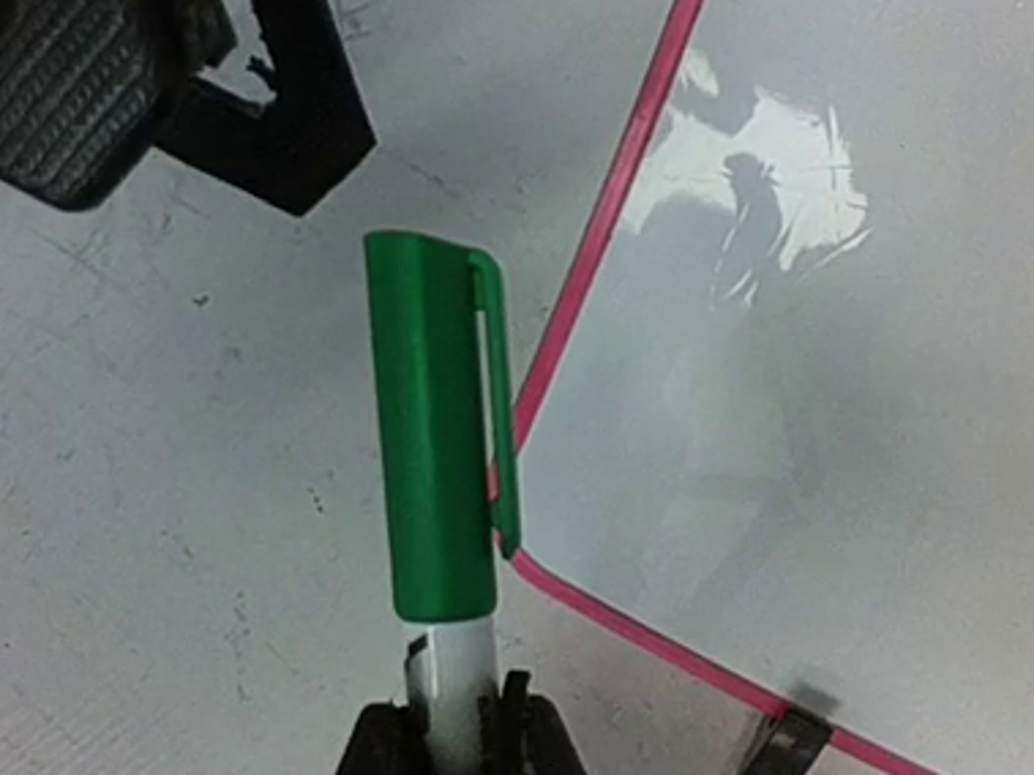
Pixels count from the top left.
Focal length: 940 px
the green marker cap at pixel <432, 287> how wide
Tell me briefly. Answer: Approximately 15 millimetres.
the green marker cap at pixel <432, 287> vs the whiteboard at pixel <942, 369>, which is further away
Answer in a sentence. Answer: The whiteboard sits farther back.
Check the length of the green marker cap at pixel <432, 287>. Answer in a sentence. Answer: It's 40 millimetres long.
